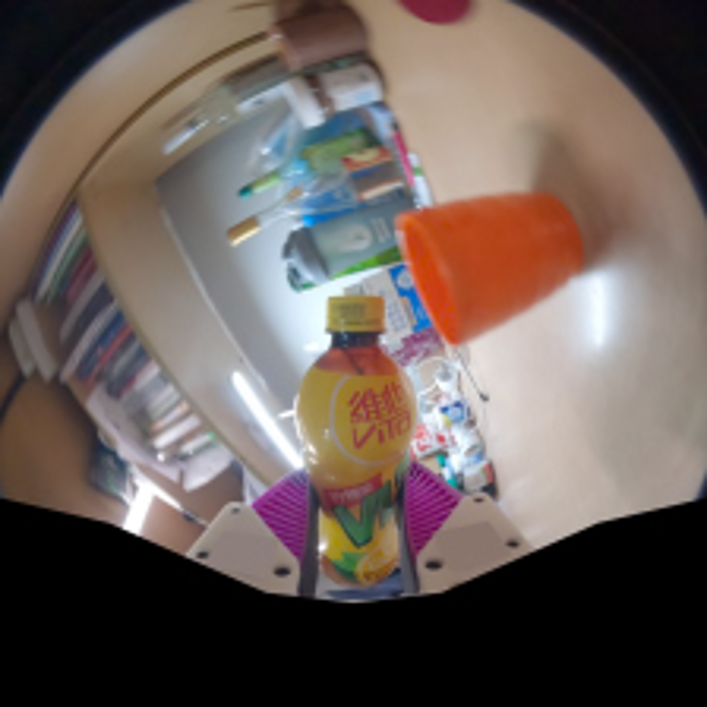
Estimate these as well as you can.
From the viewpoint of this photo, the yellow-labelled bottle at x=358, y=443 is 100 mm away.
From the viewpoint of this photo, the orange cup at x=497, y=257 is 100 mm away.
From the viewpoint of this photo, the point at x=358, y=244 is 376 mm away.
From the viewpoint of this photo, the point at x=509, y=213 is 102 mm away.
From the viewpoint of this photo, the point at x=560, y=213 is 101 mm away.
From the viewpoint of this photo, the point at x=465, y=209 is 105 mm away.
